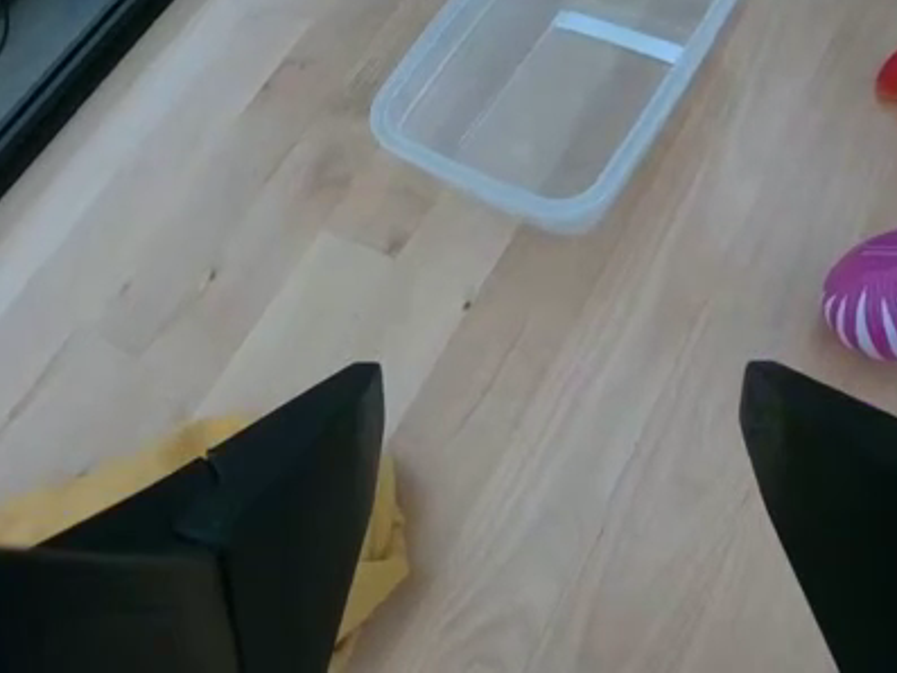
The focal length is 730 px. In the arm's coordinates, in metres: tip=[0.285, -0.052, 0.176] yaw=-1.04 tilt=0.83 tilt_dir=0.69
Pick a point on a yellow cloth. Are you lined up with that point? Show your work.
Yellow cloth: at (41, 513)
Going straight down, the gripper lands at: (615, 547)
Gap right in the image ≈ -0.229 m
Gap up in the image ≈ 0.013 m
Image right, in the arm's axes = (cos(yaw), sin(yaw)) = (cos(-1.04), sin(-1.04)) = (0.506, -0.862)
Image up, in the arm's axes = (-sin(yaw), cos(yaw)) = (0.862, 0.506)
Move = gap right × image right + gap up × image up = -0.229 × (0.506, -0.862) + 0.013 × (0.862, 0.506) = (-0.105, 0.204) m
Target = tip + move = (0.285, -0.052) + (-0.105, 0.204) = (0.180, 0.152) m
Length of the move = √((-0.105)² + 0.204²) = 0.229 m
Lined up (within 0.02 m)? 0.229 ≥ 0.02, so no
